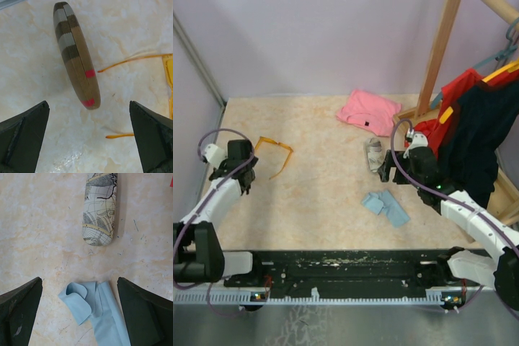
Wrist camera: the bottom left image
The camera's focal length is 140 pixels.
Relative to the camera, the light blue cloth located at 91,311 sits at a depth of 26.5 centimetres.
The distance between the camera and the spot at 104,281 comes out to 27.2 centimetres.
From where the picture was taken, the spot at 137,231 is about 26.7 centimetres away.
